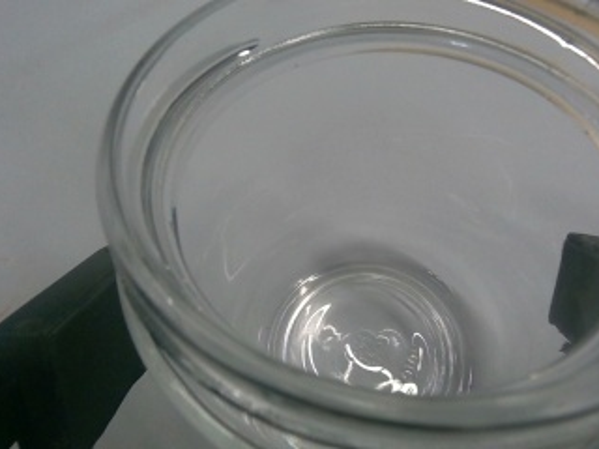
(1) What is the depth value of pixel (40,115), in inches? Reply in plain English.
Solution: The distance between the lens and pixel (40,115) is 8.7 in.
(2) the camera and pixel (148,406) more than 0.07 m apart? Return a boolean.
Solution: true
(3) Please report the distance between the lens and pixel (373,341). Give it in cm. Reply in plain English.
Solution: Seen from the camera, pixel (373,341) lies at a depth of 15.5 cm.
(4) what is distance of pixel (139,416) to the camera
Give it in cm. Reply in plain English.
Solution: In camera coordinates, pixel (139,416) has a depth of 11.6 cm.
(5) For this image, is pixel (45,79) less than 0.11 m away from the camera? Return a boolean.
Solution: false
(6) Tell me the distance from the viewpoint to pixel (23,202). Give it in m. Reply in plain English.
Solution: The camera sees pixel (23,202) at a depth of 0.187 m.
